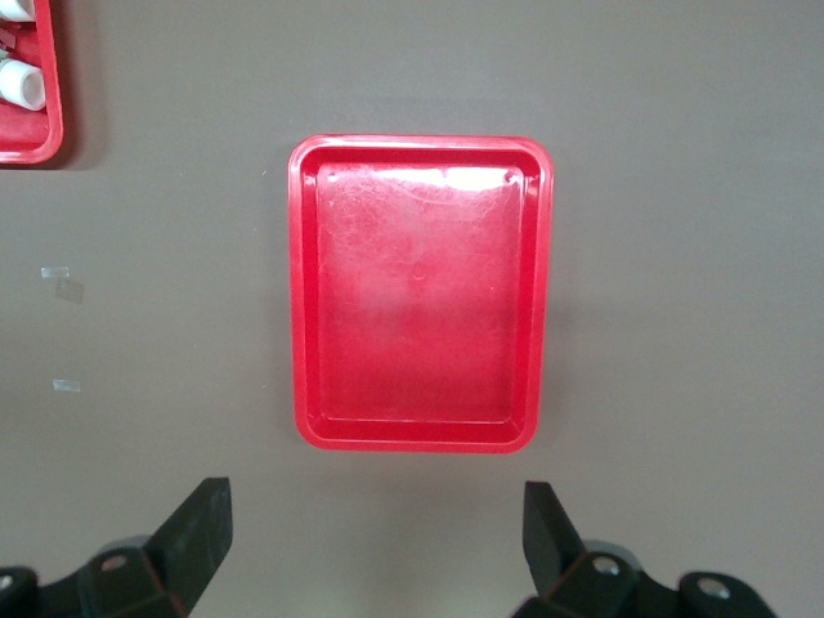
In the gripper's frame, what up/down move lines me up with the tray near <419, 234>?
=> 97mm up
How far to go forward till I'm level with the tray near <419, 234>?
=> 379mm
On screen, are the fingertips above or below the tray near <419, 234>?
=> Below
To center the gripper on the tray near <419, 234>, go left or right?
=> Right
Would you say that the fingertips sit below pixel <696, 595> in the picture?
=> No
